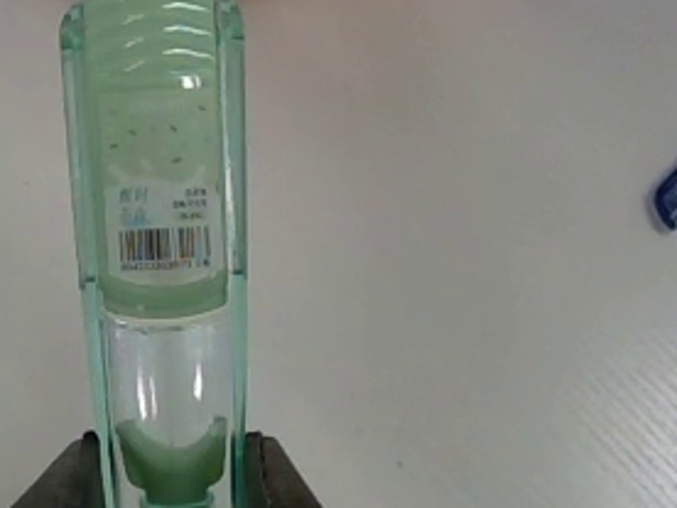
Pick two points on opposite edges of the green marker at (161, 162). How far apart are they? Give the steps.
Actual size: about 2.4 cm
Opposite edges: (71, 164), (243, 161)
Size in pixels = sqrt((243 - 71)^2 + (164 - 161)^2) = 172 px
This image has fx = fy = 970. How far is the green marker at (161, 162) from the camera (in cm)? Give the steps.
Depth = focal length * actual size / size in pixels = 970 * 2.4 / 172 = 13.5 cm
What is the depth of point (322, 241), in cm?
30.7
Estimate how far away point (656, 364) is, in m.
0.281
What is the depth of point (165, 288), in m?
0.135
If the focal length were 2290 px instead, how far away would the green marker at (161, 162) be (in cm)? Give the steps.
Depth = focal length * actual size / size in pixels = 2290 * 2.4 / 172 = 32.0 cm
